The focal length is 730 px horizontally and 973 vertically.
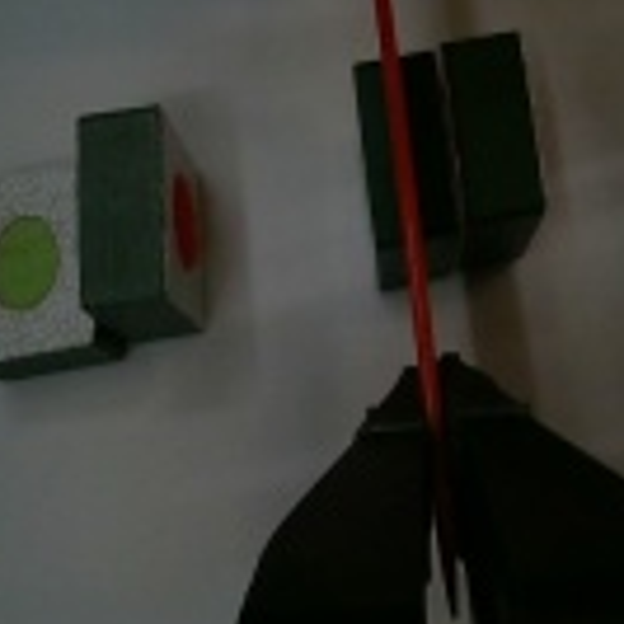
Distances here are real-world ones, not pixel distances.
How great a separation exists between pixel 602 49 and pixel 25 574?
196 mm

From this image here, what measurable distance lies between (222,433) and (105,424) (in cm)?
3.2

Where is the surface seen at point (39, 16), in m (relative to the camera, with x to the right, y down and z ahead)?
(-0.079, -0.065, 0.225)

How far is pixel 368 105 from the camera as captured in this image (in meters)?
0.174

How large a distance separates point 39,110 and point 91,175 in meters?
0.050

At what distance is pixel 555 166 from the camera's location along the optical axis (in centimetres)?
20.1

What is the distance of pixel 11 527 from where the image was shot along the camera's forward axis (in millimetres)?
209

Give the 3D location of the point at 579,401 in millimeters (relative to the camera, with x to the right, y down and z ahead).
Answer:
(74, 19, 193)

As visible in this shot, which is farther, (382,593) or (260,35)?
(260,35)

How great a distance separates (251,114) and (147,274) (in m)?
0.055

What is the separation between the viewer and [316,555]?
83 mm

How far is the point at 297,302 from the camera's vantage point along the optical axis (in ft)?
0.678

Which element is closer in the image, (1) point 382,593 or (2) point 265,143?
(1) point 382,593

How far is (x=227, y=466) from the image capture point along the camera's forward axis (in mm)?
204

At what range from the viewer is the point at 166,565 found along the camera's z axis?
0.667 feet

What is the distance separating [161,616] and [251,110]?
4.27 inches

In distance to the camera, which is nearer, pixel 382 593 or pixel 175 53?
pixel 382 593

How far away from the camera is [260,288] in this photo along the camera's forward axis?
0.208 metres

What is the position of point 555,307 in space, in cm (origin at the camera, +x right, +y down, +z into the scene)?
(6.9, -0.1, 19.7)

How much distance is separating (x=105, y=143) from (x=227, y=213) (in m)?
0.039

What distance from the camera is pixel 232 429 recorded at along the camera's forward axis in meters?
0.205
